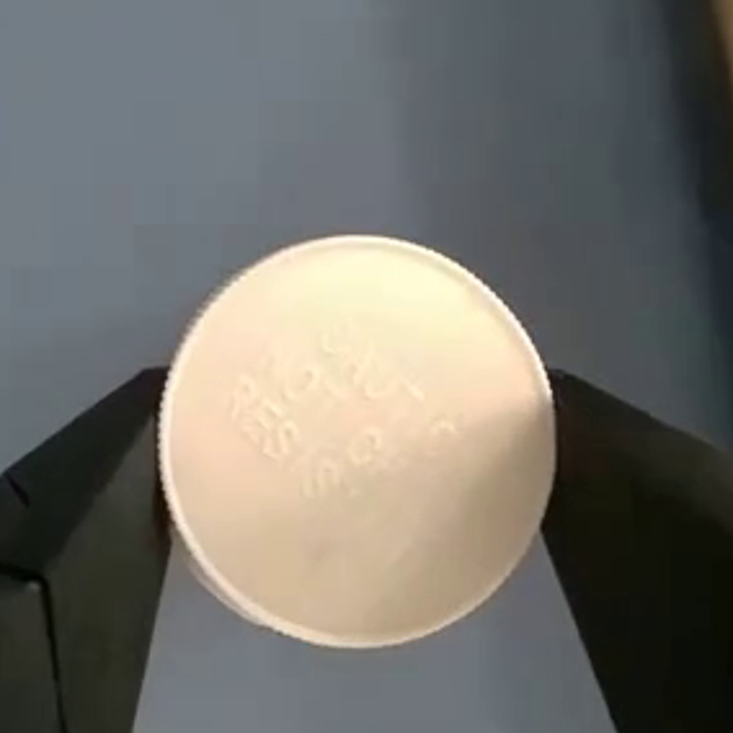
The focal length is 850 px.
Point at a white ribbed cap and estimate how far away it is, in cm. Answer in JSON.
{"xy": [354, 440], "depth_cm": 9.5}
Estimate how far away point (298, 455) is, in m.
0.093
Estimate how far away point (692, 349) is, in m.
0.189
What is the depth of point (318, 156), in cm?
18.3
